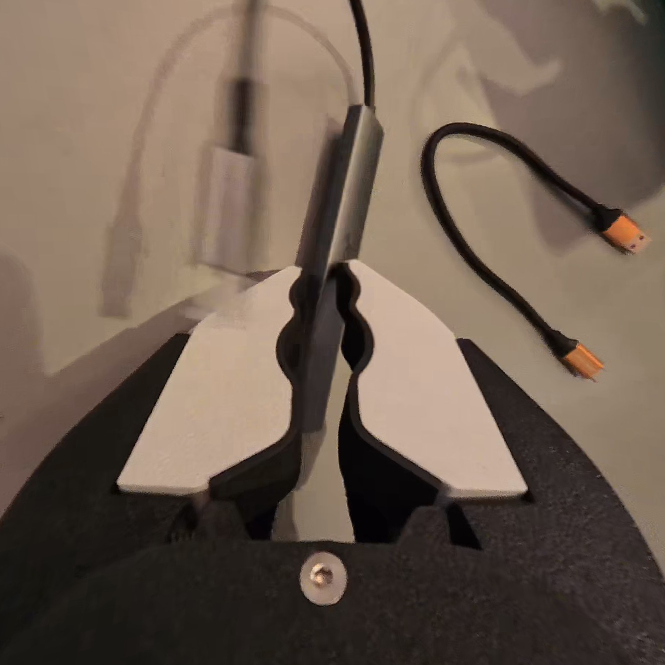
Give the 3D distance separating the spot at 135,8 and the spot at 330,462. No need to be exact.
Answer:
I'd say 0.17 meters.
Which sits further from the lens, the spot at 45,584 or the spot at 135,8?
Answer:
The farther one is the spot at 135,8.
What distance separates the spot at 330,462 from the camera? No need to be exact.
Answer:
It's roughly 0.16 meters from the lens.
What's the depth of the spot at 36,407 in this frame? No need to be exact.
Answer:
Depth: 0.12 meters.
